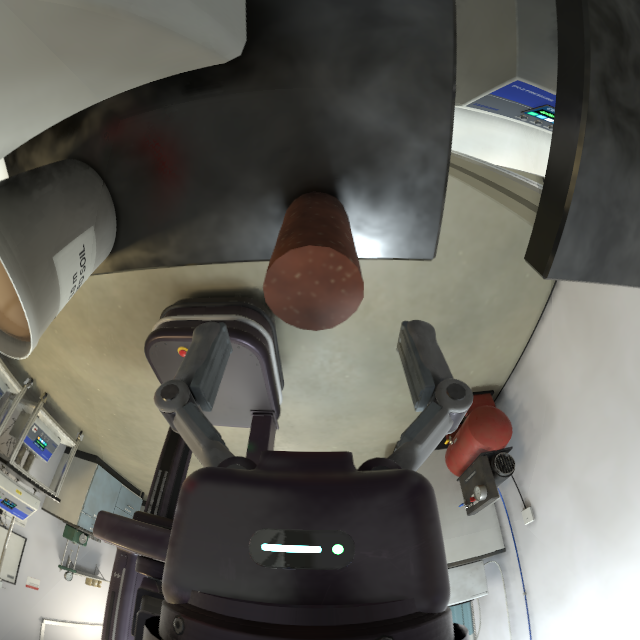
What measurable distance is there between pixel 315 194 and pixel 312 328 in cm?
7.7

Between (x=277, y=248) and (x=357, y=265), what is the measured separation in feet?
0.101

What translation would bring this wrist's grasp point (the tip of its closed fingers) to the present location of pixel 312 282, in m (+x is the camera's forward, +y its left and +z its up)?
(-0.016, 0.000, 0.019)

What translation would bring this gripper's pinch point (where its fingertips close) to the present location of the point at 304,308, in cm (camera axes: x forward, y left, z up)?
(-0.9, 0.3, 1.0)

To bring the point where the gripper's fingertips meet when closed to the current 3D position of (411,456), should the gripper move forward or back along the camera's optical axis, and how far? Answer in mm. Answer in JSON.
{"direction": "back", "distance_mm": 47}

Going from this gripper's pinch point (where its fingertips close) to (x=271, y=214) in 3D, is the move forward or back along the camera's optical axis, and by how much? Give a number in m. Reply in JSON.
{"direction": "forward", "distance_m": 0.043}

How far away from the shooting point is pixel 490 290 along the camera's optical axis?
108.1 cm

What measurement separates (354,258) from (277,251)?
28 mm

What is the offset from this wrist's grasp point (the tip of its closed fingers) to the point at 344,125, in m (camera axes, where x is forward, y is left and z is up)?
(0.011, -0.015, 0.107)

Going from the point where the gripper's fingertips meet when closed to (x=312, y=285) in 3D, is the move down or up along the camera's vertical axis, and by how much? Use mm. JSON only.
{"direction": "up", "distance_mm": 18}

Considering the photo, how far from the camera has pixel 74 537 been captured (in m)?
1.733

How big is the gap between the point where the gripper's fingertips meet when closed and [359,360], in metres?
1.233

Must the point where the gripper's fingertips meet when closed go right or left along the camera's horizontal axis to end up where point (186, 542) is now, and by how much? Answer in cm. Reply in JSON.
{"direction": "left", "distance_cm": 2.3}

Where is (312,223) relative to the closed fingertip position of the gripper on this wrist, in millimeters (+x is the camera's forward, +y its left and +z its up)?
(-9, 0, 44)

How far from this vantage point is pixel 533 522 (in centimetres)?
97.6

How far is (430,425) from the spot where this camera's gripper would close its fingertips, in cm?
6.0

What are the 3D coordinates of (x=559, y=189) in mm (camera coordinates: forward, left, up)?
(151, -175, 95)

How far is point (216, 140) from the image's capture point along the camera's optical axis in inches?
5.27

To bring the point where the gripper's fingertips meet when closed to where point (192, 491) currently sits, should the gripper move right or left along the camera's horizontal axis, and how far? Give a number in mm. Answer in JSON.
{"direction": "left", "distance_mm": 24}

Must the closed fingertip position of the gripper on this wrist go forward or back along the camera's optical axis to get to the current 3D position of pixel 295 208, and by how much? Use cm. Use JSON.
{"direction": "forward", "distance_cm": 1.8}
